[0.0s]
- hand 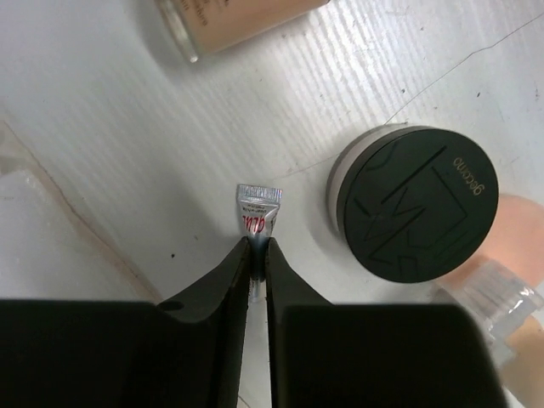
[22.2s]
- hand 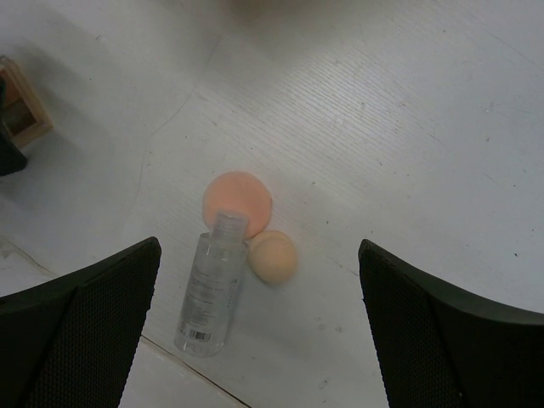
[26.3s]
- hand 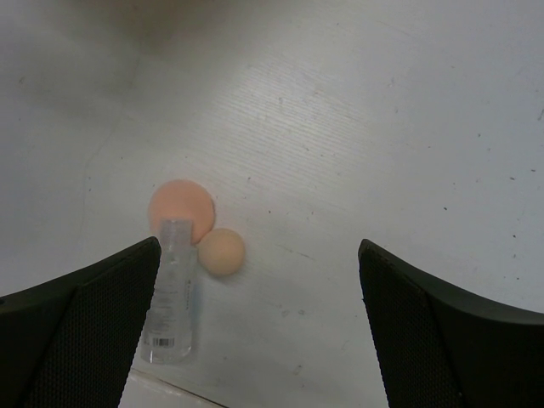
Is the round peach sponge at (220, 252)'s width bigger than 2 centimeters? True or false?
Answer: True.
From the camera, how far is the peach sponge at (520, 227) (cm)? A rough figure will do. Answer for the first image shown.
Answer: 15 centimeters.
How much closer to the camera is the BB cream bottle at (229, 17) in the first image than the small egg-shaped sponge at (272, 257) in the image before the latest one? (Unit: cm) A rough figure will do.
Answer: 15 centimeters.
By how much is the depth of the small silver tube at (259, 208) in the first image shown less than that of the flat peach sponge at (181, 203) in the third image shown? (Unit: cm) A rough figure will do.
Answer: 15 centimeters.
